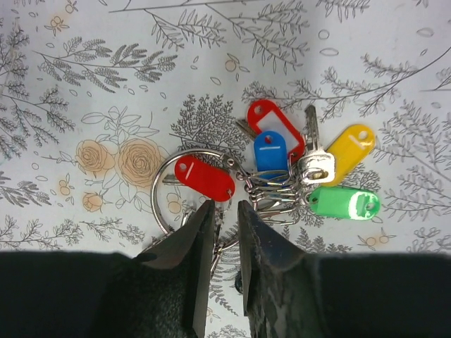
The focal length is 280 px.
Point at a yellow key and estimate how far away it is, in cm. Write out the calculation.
Location: (356, 142)
Edge pixels: (332, 143), (355, 166)
Size in the image = sqrt((355 - 332)^2 + (166 - 143)^2) = 33 px
Actual size: about 2.2 cm
Depth = focal length * actual size / size in the image = 280 * 2.2 / 33 = 18.7 cm
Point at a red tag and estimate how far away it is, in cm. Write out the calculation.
Location: (210, 181)
Edge pixels: (176, 164), (233, 192)
Size in the image = sqrt((233 - 176)^2 + (192 - 164)^2) = 64 px
Actual size: about 4.8 cm
Depth = focal length * actual size / size in the image = 280 * 4.8 / 64 = 21.0 cm
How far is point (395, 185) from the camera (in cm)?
18.9
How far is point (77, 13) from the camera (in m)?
0.194
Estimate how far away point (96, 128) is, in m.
0.214
